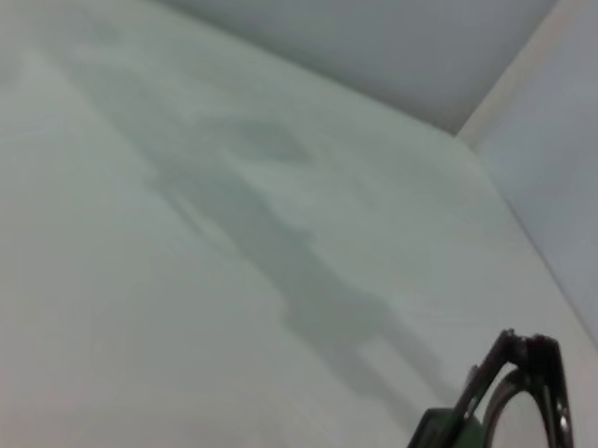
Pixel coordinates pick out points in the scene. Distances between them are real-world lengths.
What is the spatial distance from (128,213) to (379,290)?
0.483 feet

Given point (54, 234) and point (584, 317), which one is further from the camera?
point (584, 317)

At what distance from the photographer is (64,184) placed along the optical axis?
1.288ft

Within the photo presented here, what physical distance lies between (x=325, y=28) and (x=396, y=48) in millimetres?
62

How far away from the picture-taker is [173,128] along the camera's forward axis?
485 mm

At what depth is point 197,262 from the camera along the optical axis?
1.324 feet

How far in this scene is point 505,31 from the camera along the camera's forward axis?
73.7cm

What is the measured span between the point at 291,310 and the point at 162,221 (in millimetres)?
74

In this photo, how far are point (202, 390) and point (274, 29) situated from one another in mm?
416

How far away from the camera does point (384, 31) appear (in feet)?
2.379

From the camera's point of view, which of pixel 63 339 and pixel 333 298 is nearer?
pixel 63 339

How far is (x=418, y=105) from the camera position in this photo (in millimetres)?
754

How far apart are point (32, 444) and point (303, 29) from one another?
488 millimetres

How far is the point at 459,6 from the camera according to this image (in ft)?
2.393

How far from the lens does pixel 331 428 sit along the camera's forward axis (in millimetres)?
374

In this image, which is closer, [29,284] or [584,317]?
[29,284]

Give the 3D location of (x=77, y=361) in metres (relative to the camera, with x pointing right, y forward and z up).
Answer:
(-0.080, 0.321, -0.050)

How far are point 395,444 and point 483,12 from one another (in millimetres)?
452

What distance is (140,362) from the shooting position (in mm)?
338

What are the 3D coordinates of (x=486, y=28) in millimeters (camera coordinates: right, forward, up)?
(156, 737, 163)

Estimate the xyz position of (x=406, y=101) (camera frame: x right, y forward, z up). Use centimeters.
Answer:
(9.1, 74.8, 10.4)
